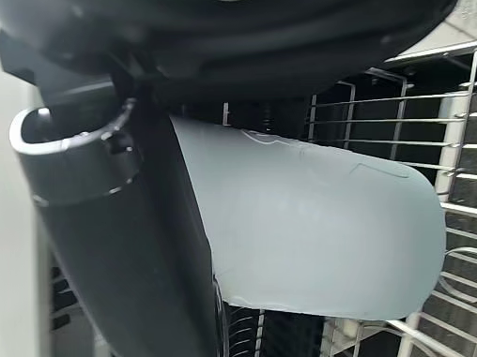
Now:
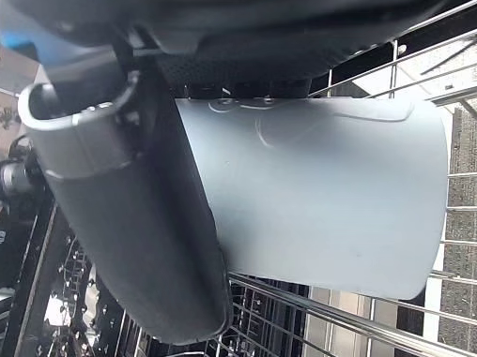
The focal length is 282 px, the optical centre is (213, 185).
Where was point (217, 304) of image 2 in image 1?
on the gripper
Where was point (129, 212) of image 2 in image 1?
moved
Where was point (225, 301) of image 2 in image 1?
on the gripper
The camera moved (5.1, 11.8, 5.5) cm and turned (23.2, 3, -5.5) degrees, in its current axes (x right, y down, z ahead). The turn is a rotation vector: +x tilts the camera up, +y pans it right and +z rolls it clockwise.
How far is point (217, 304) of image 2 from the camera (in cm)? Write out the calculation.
In image 1: it moves with the camera, so can't triangulate
Depth by eye ≈ 9.5 cm
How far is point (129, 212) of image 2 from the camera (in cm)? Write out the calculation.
In image 1: it moved, so can't triangulate
Depth by eye ≈ 5.9 cm
